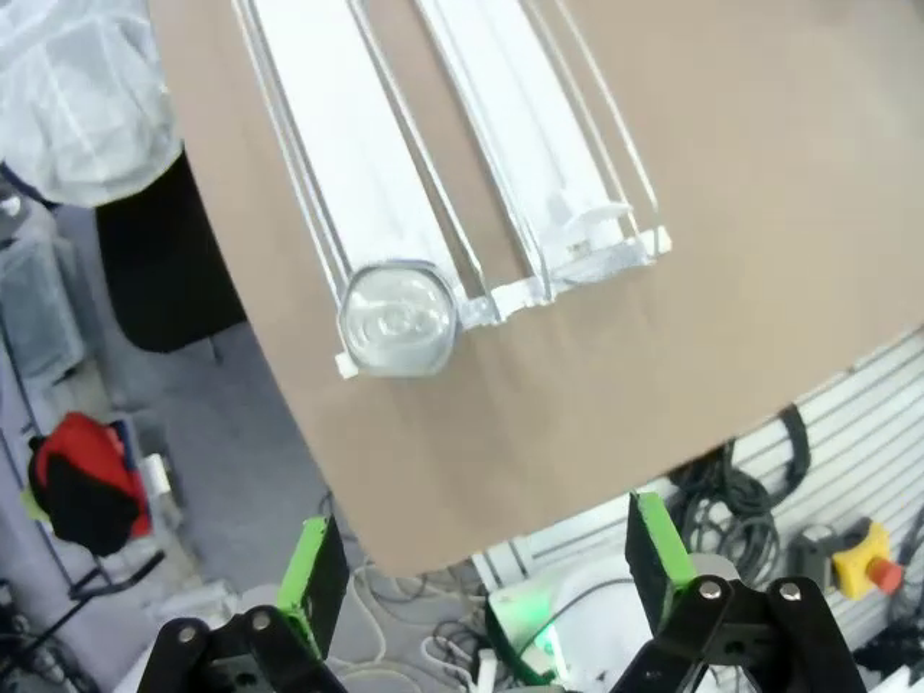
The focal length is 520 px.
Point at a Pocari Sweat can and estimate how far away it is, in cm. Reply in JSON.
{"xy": [399, 318], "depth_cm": 21.3}
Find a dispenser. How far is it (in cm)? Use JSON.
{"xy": [534, 158], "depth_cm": 33.3}
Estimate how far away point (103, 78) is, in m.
0.527
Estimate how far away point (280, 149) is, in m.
0.331
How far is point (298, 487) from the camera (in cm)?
132.8
